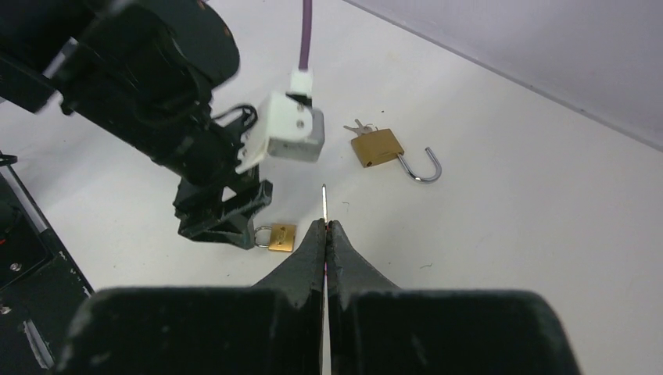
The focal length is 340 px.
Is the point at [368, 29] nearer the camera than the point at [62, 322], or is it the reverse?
The point at [62, 322]

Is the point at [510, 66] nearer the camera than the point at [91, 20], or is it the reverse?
The point at [91, 20]

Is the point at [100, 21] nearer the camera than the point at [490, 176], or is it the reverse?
The point at [100, 21]

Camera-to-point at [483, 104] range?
Approximately 576 millimeters

